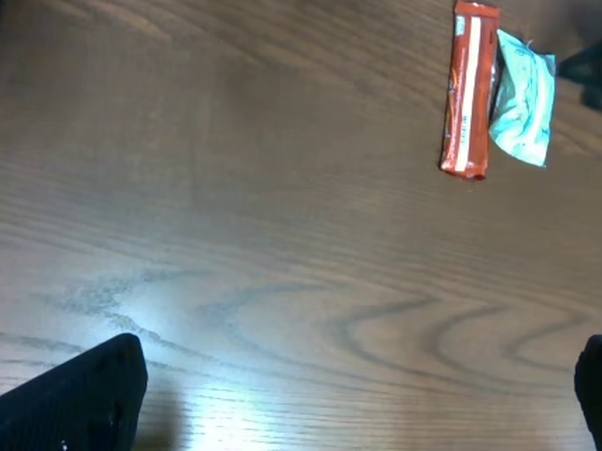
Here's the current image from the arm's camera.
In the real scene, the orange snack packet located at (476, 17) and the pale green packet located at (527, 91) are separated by four inches, point to point.
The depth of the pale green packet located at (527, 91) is eighteen inches.
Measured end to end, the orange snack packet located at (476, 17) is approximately seven inches.
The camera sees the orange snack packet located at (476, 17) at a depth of eighteen inches.
